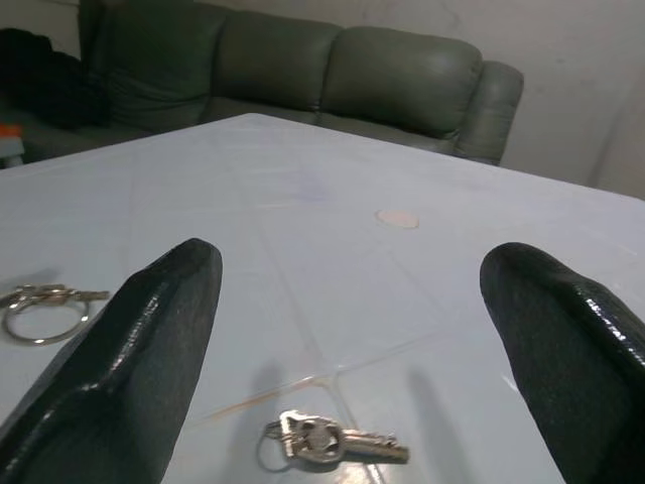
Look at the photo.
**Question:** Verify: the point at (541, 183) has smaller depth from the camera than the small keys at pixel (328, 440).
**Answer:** No

